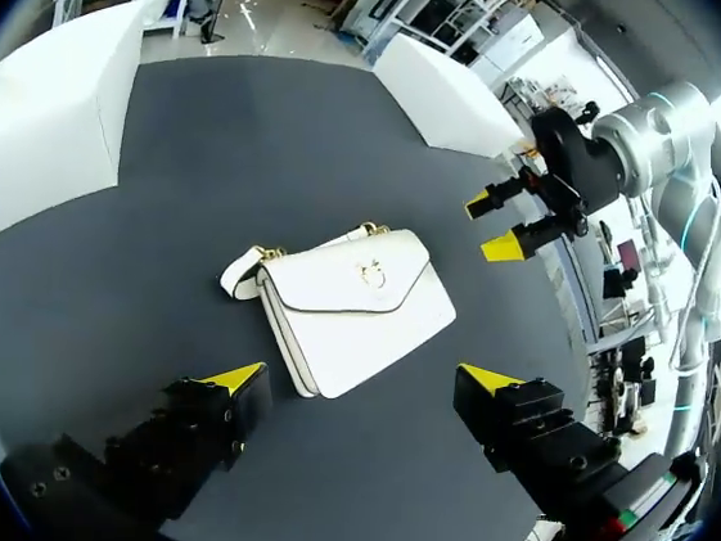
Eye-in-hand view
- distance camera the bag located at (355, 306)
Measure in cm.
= 25.3
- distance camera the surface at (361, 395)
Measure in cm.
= 28.8
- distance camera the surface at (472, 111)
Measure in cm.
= 47.1
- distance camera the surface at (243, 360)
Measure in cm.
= 23.9
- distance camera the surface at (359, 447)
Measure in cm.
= 26.1
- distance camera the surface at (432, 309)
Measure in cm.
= 31.0
